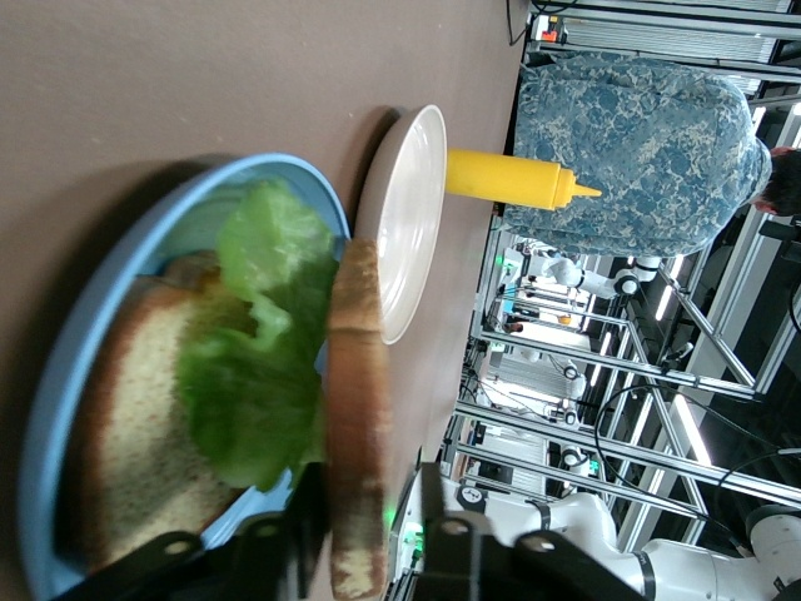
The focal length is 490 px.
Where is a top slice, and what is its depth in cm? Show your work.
Location: (357, 425)
Opposite edges: (324, 420), (389, 420)
Apparent size = 389 − 324 = 65 px
Actual size ≈ 1.6 cm
Depth = focal length × actual size / apparent size = 490 × 1.6 / 65 = 12.1 cm
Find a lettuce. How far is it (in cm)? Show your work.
Location: (255, 364)
Opposite edges: (242, 487), (268, 181)
Apparent size = √((268 − 242)² + (487 − 181)²) = 307 px
Actual size ≈ 11.9 cm
Depth = focal length × actual size / apparent size = 490 × 11.9 / 307 = 19.0 cm
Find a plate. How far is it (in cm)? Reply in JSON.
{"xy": [74, 374], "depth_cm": 11.9}
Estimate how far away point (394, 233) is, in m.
0.44
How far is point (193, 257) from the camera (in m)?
0.17
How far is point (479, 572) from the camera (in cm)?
10.5
